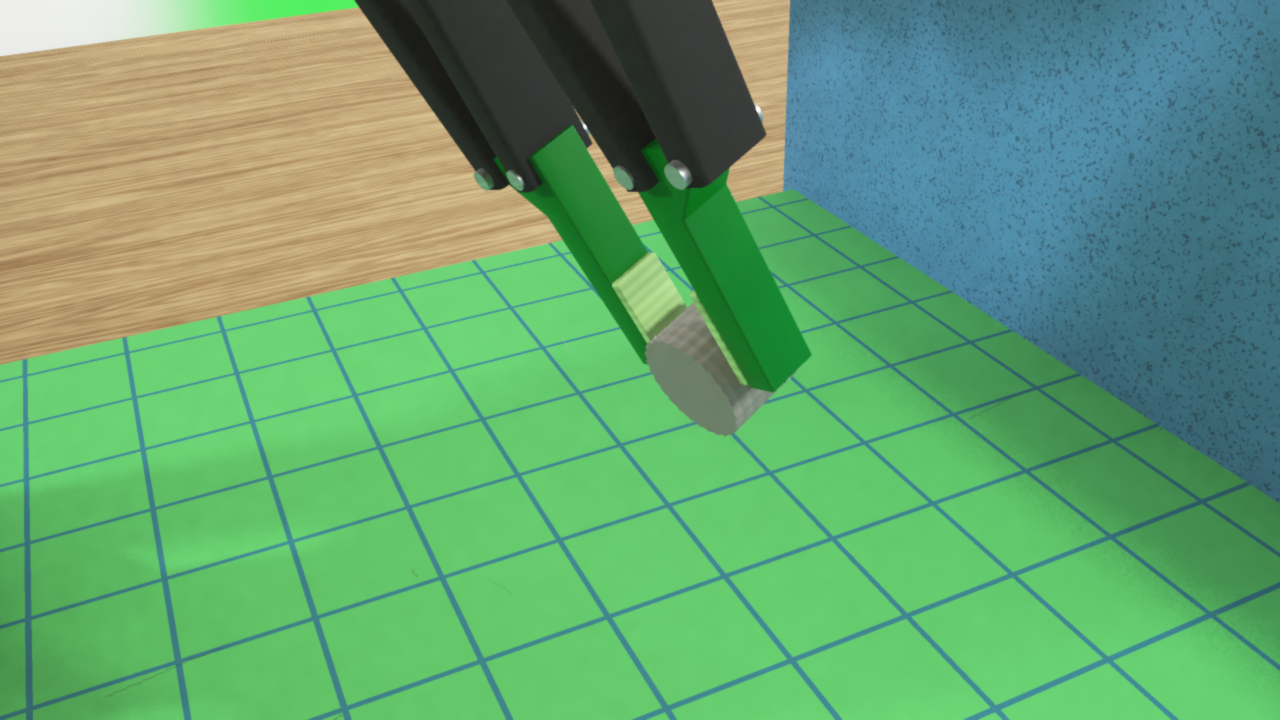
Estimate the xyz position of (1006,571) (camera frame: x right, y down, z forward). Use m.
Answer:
(0.130, 0.075, 0.408)

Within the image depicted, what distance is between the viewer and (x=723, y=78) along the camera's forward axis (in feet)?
0.568

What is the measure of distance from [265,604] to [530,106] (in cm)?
25.5

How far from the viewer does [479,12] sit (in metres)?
0.208

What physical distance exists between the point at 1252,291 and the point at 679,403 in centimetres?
28.9

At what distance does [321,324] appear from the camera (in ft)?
1.898

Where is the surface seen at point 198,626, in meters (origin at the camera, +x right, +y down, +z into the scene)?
(-0.152, 0.092, 0.397)

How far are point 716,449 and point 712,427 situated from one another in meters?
0.247

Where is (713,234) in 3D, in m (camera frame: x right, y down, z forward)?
(0.013, -0.021, 0.196)

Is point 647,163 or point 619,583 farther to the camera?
point 619,583

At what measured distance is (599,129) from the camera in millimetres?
186

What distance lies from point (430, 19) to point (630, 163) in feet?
0.160

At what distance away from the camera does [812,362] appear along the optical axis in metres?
0.533

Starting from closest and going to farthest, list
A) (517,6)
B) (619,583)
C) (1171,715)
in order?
(517,6) → (1171,715) → (619,583)

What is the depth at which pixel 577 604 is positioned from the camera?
0.400 meters

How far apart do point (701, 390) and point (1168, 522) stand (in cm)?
28.1

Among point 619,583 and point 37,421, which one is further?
point 37,421

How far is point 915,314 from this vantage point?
22.40 inches

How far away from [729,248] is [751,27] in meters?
4.008

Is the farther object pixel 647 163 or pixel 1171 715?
pixel 1171 715

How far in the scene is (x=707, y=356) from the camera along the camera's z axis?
0.217m

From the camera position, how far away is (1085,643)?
1.238ft

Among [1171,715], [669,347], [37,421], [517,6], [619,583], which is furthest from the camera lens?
[37,421]
